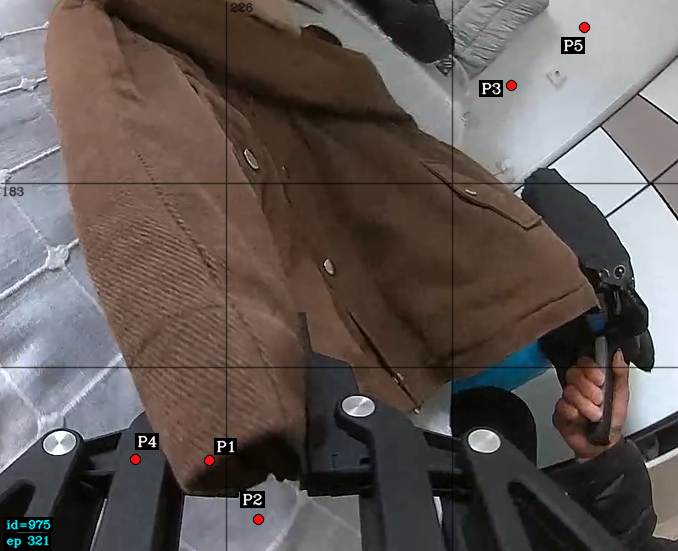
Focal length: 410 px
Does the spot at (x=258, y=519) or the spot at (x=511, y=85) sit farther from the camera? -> The spot at (x=511, y=85).
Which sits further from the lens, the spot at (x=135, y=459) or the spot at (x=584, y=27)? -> The spot at (x=584, y=27).
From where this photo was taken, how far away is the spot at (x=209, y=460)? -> 6.7 cm.
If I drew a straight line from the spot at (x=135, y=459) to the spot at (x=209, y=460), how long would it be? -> 1.4 cm.
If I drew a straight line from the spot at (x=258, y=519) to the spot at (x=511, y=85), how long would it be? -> 220.8 cm.
